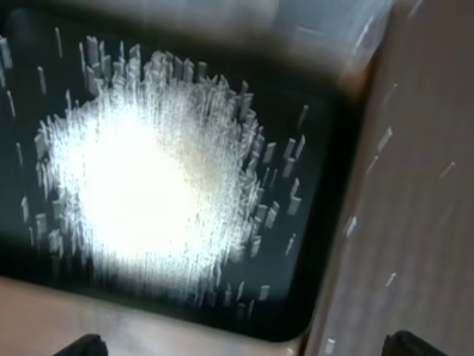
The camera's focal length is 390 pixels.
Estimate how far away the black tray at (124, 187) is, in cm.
28.0
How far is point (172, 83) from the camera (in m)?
0.282
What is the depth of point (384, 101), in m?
0.298
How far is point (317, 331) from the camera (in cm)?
29.5
